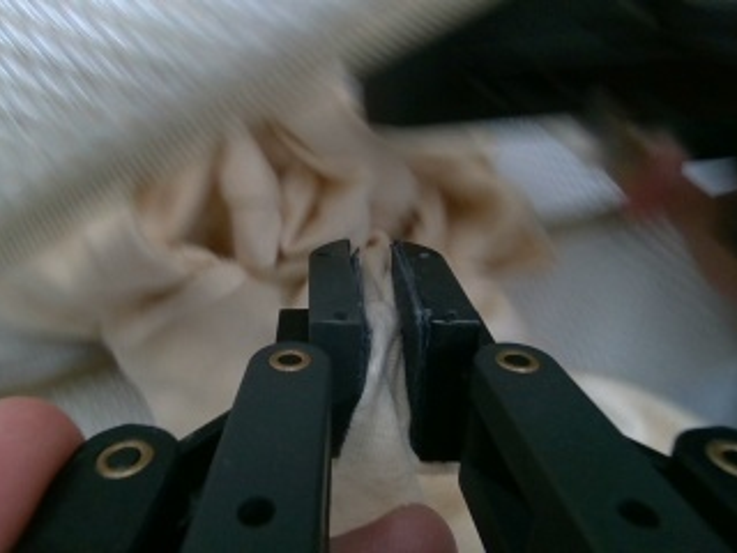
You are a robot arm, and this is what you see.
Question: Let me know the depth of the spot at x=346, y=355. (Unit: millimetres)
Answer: ~82 mm

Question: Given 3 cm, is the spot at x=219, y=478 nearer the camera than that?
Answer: No

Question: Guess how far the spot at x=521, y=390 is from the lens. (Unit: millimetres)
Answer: ~70 mm

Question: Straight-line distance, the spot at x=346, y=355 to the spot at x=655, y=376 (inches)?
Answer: ~6 in

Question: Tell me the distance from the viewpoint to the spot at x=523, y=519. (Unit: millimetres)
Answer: ~64 mm

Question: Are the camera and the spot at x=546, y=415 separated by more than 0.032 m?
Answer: Yes

